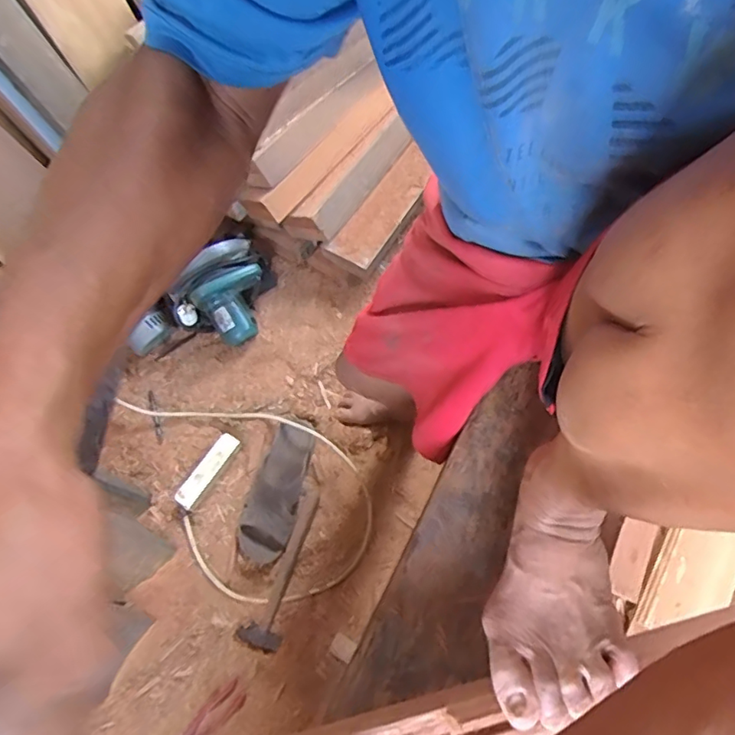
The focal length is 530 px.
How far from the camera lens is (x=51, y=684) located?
157 millimetres

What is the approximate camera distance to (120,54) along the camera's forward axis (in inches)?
55.47

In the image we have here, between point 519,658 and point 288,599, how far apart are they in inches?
31.42

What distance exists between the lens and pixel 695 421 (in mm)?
170

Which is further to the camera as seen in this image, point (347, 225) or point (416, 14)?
point (347, 225)

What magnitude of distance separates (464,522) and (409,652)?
12.1 cm

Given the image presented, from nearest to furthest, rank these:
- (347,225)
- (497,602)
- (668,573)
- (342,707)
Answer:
(497,602) < (342,707) < (668,573) < (347,225)

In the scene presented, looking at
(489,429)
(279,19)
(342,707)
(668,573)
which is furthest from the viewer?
(668,573)

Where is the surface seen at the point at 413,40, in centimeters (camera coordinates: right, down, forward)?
(2.4, -16.8, 25.7)

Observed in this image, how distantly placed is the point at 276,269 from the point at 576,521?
1.081m

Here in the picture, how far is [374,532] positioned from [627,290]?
104.8cm

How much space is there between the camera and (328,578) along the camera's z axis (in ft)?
3.761

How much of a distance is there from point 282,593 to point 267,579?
1.59 inches

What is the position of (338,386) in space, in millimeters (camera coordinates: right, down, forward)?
(-62, 38, 1263)

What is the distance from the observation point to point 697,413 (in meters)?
0.168

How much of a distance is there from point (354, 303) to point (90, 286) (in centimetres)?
113.0

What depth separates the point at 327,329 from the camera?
132.1 cm

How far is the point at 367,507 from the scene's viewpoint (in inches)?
47.25

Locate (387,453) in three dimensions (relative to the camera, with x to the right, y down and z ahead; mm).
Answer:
(49, 187, 1226)

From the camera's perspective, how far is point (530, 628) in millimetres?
416

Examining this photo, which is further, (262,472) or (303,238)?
(303,238)

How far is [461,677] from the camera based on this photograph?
0.497m

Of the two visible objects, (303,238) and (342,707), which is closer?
(342,707)
